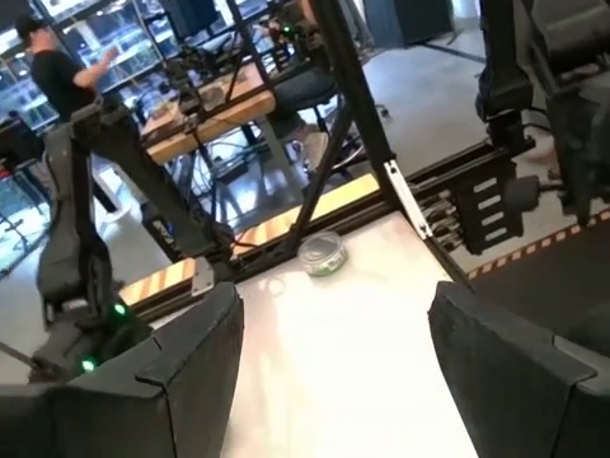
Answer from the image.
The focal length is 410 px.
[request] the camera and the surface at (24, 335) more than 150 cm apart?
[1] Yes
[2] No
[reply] [1] Yes
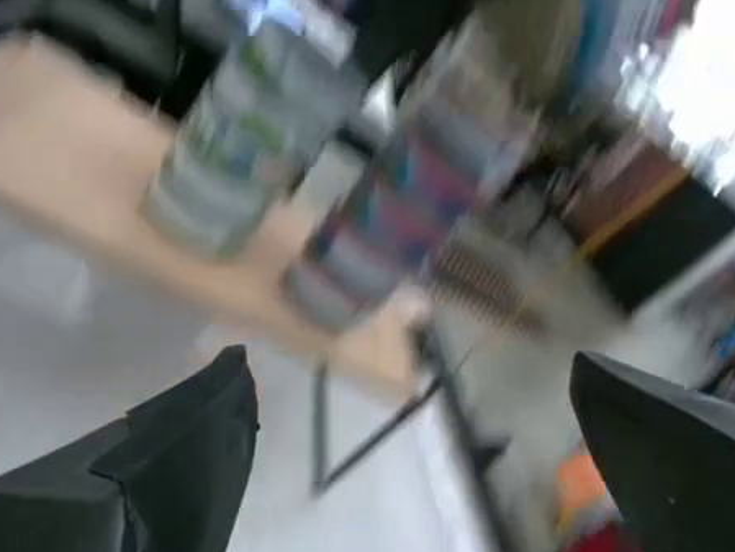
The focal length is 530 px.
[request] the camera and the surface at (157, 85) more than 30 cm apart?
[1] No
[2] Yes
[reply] [2] Yes
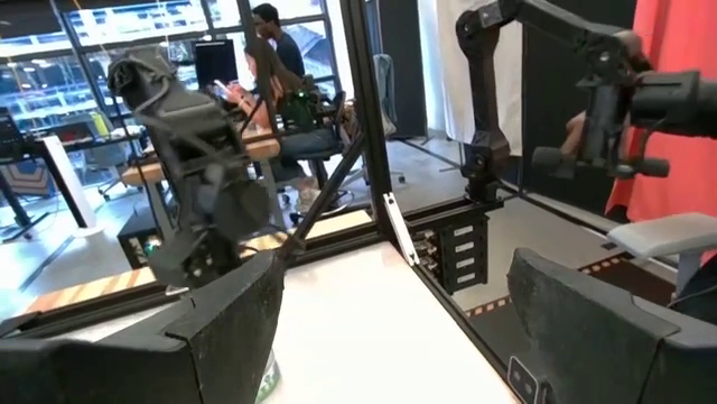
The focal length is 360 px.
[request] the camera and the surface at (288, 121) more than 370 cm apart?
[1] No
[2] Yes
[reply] [1] No
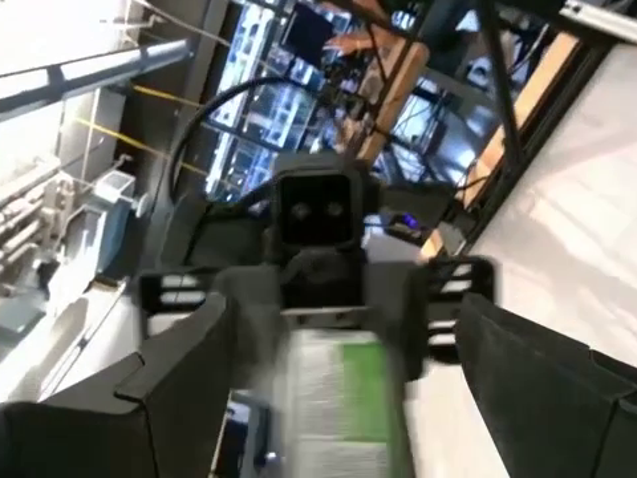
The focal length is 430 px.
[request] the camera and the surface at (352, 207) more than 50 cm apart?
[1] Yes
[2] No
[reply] [2] No
